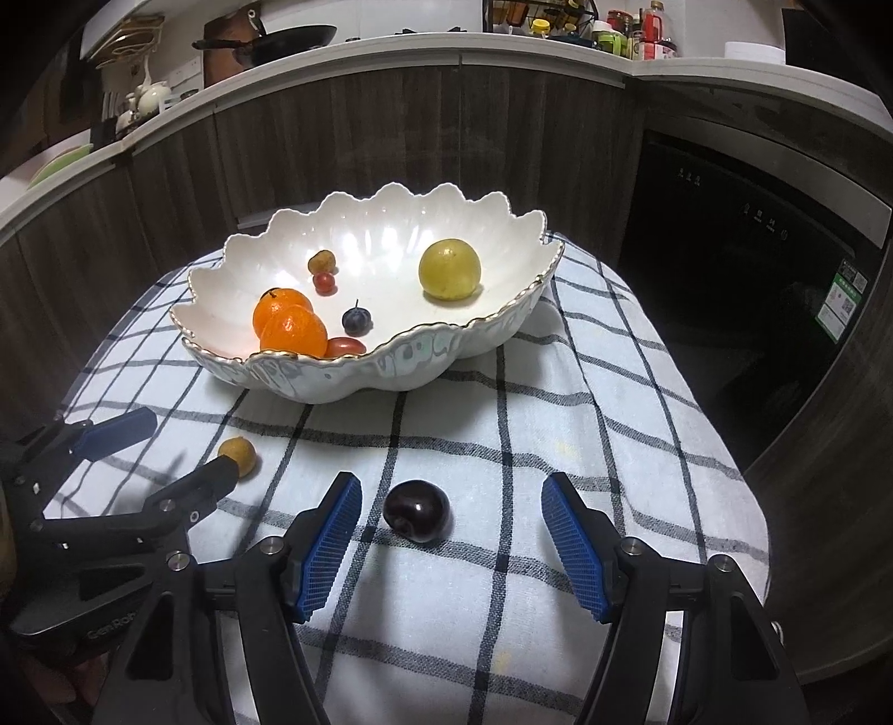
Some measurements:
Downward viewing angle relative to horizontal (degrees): 42
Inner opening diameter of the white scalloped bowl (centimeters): 27
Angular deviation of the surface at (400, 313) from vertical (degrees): 88
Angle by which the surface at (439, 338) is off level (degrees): 73
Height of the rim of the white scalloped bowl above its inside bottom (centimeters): 6
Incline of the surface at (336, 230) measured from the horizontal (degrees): 50
